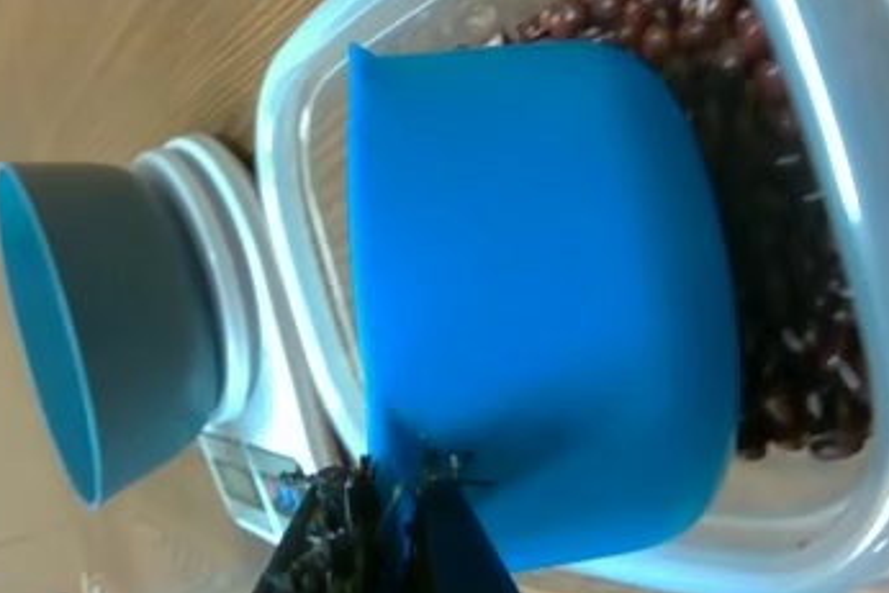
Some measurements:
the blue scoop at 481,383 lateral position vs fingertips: Right by 0.4 inches.
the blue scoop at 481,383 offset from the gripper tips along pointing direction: 0.6 inches.
